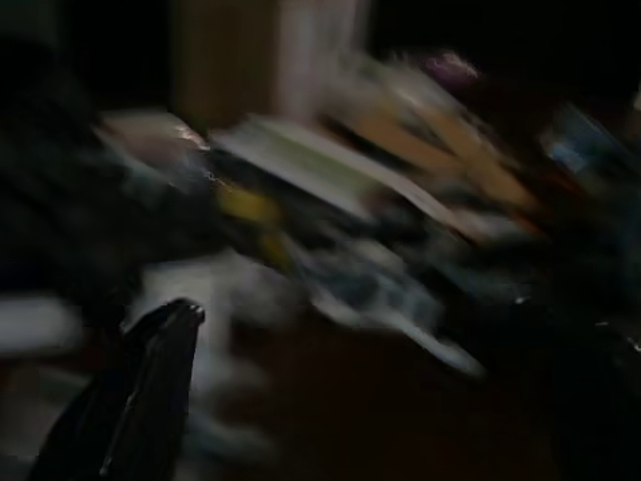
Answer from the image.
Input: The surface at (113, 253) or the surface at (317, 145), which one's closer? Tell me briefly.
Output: The surface at (113, 253), it seems.
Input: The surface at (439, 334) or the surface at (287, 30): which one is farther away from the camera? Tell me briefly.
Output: Looks like the surface at (287, 30).
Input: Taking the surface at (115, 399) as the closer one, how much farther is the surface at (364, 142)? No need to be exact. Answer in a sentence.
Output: The gap is 488 millimetres.
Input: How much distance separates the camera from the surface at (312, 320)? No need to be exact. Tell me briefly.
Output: Depth: 376 millimetres.
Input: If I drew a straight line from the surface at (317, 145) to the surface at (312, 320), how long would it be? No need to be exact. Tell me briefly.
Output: Straight line: 180 millimetres.
